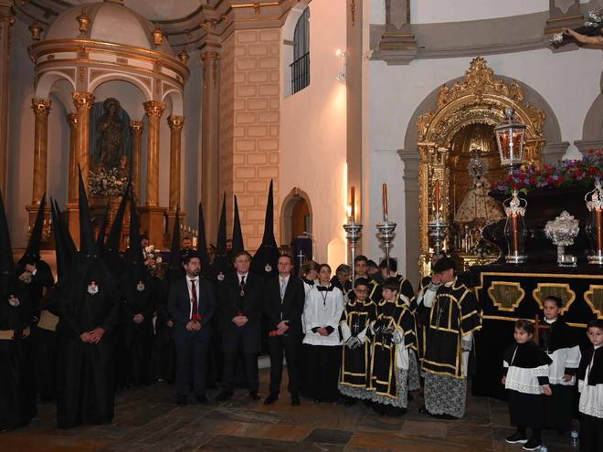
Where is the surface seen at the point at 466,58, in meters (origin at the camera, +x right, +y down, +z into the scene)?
(3.13, -3.17, 11.75)

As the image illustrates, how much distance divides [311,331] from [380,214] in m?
5.11

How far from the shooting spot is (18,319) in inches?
254

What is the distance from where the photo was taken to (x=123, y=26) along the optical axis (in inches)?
678

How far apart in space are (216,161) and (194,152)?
1.68 metres

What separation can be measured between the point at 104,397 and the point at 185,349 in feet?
3.82

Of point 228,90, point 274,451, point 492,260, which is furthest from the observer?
point 228,90

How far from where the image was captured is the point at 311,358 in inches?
289

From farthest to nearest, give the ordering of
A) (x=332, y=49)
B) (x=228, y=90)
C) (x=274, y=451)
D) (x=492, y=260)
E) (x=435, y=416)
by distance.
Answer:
(x=228, y=90), (x=332, y=49), (x=492, y=260), (x=435, y=416), (x=274, y=451)

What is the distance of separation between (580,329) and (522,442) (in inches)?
49.1

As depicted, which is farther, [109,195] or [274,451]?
[109,195]

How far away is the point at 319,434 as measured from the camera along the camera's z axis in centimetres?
599

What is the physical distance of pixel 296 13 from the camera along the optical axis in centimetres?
1713

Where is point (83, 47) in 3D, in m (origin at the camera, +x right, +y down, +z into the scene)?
(-5.54, -4.57, 16.34)

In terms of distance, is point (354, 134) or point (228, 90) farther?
point (228, 90)

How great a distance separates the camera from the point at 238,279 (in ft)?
24.9

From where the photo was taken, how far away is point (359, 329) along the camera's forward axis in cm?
702

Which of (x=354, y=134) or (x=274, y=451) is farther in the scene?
(x=354, y=134)

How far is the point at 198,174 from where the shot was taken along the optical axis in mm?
20014

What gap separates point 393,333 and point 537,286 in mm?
1590

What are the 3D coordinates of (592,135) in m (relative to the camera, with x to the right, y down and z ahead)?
(4.99, -1.55, 10.50)

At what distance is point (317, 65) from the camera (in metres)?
15.6

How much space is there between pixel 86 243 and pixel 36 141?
39.3 feet
